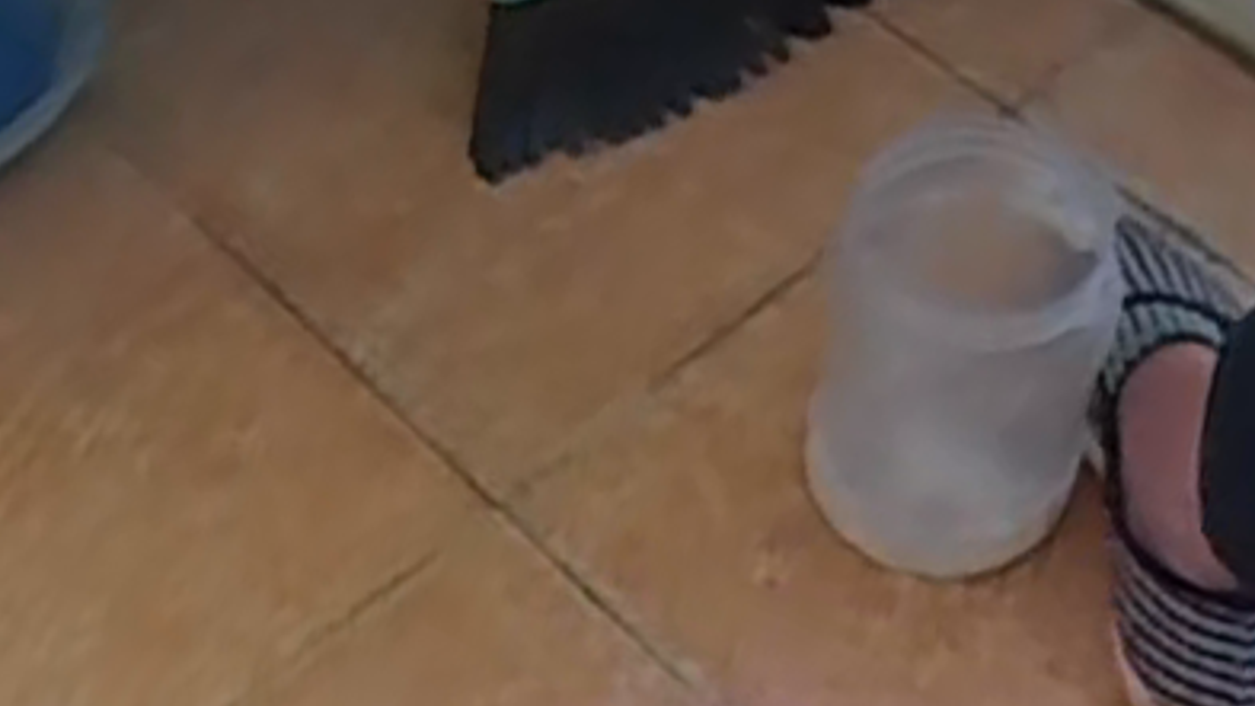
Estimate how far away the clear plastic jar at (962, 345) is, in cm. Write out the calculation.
Edge pixels: (1017, 121), (905, 575)
Physical size ≈ 17.2 cm
Size in pixels = sqrt((1017 - 905)^2 + (575 - 121)^2) = 468 px
Focal length ≈ 2110 px
Distance = focal length * physical size / size in pixels = 2110 * 17.2 / 468 = 77.5 cm
